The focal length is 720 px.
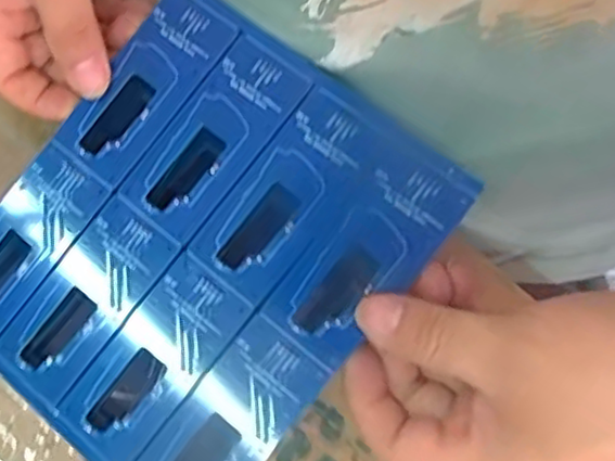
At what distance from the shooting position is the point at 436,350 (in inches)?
10.94

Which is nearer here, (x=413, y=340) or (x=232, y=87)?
(x=413, y=340)

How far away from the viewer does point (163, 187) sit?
31.3 centimetres

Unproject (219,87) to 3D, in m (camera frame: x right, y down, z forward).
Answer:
(-0.039, -0.063, 0.316)

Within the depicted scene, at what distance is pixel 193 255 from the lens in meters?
0.31

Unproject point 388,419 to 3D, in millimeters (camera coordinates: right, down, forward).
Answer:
(30, 73, 292)

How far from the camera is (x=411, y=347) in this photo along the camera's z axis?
0.28 m

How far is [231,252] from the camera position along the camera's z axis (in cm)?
30.8

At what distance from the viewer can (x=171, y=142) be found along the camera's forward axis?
31.5 centimetres

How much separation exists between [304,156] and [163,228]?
68 millimetres

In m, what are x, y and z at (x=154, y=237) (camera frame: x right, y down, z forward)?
(-0.067, 0.003, 0.310)

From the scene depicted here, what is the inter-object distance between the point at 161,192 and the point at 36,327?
0.271ft

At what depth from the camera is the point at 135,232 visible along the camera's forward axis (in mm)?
311

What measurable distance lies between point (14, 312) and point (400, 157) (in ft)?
0.60

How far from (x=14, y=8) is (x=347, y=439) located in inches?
9.85

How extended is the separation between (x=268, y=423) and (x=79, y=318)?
94mm

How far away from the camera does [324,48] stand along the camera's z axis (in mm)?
320

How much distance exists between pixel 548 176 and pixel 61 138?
0.23 meters

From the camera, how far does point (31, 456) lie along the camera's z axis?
1.072 ft
